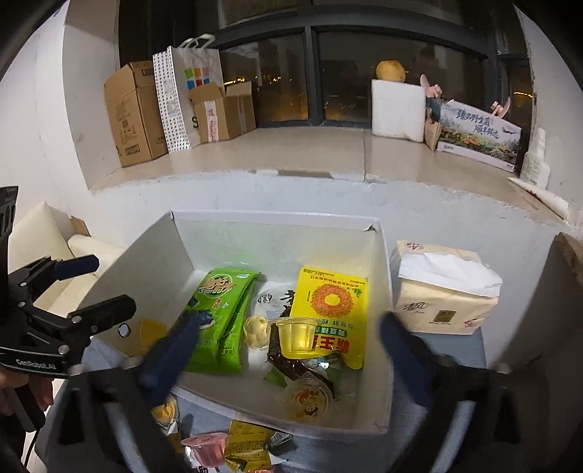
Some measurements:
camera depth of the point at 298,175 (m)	0.345
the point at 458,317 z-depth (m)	0.196
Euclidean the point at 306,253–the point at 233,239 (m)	0.099
